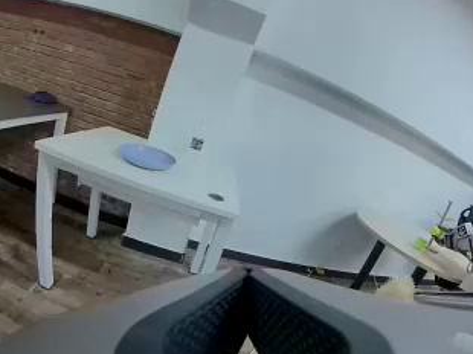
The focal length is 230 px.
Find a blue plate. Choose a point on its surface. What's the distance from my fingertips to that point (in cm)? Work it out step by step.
Where the fingertips would meet: at (261, 265), depth ≈ 11.0 cm
Blue plate: at (145, 156), depth ≈ 99.4 cm
Ahead = object depth − fingertip depth = 99.4 − 11.0 = 88.4 cm
Right of the fingertips ≈ -45.9 cm
Down from the fingertips ≈ -7.0 cm
Total distance = √(ahead² + right² + down²) = √(88.4² + (-45.9)² + (-7.0)²) = 99.9 cm
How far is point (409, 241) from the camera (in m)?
1.29
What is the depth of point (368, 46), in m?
1.36
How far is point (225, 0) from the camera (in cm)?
105.0
